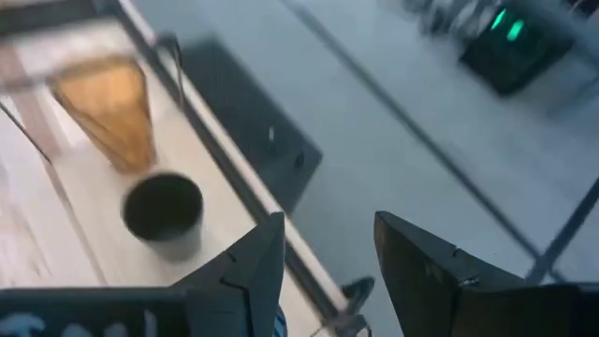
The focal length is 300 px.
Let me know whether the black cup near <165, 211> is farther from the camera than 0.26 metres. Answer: yes
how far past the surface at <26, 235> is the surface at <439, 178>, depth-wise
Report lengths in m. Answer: Close to 1.26 metres.
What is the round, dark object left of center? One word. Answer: Cup
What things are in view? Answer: A dark cup, a tan-brown object, a light wooden tabletop, a dark mat on a grey floor, and black gripper fingers are in view.
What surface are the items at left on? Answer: A light wooden tabletop
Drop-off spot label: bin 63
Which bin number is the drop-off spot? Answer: The drop-off spot is bin 63.
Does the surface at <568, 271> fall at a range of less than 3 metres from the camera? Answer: yes
